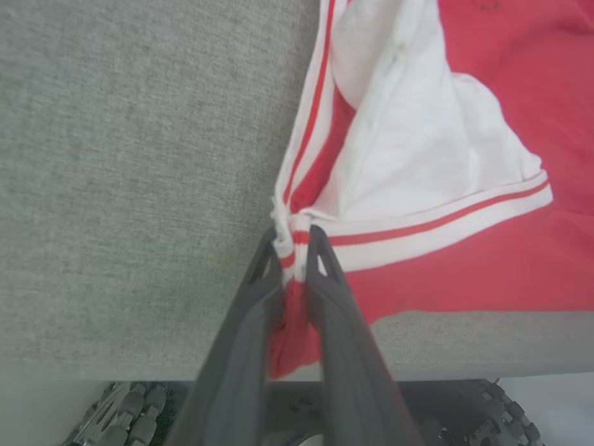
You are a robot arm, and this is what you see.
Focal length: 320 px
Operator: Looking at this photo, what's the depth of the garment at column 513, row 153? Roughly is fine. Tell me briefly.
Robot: I'd estimate 14 cm.
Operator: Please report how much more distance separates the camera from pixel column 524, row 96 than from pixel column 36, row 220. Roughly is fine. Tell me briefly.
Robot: Close to 7 cm.
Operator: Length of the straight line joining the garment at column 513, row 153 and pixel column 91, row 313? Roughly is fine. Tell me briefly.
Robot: Straight line: 19 cm.
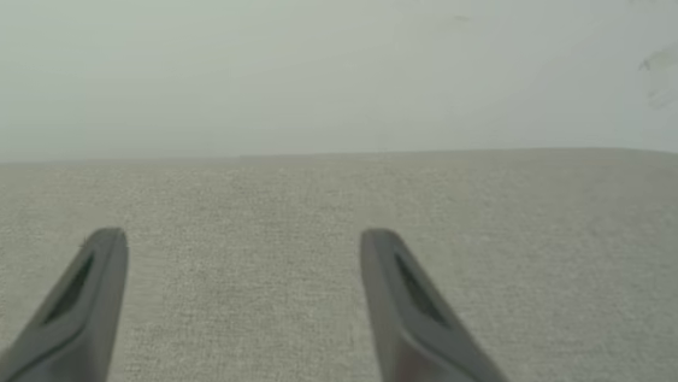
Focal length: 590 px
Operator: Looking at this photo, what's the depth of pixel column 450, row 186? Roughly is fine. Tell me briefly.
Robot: I'd estimate 46 cm.
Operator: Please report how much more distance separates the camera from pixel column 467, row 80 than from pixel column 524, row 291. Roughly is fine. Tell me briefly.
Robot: Close to 30 cm.
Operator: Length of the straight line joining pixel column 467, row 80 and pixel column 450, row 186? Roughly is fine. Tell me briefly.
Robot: Straight line: 23 cm.
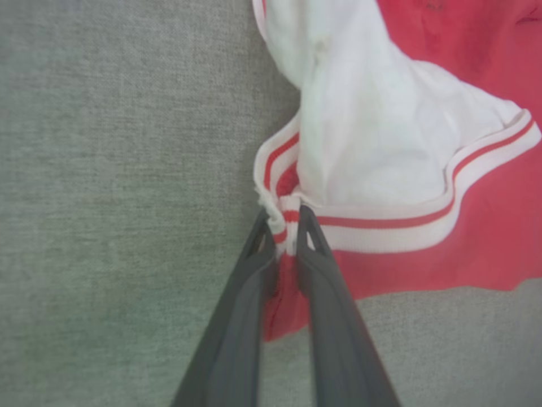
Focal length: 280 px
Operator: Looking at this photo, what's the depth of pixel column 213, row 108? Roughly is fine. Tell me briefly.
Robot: I'd estimate 11 cm.
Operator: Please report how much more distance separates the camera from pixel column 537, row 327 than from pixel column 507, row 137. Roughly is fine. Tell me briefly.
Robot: Close to 3 cm.
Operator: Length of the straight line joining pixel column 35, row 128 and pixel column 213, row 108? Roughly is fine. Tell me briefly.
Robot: Straight line: 6 cm.
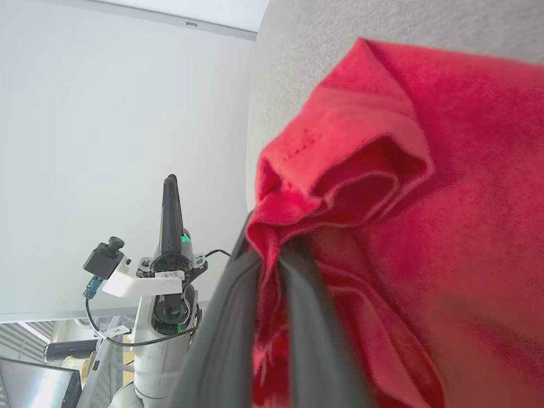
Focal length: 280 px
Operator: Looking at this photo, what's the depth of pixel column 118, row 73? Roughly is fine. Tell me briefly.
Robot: I'd estimate 68 cm.
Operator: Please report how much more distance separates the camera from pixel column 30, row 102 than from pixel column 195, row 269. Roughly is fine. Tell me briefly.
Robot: Close to 29 cm.
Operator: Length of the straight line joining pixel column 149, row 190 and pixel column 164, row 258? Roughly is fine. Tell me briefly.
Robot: Straight line: 48 cm.
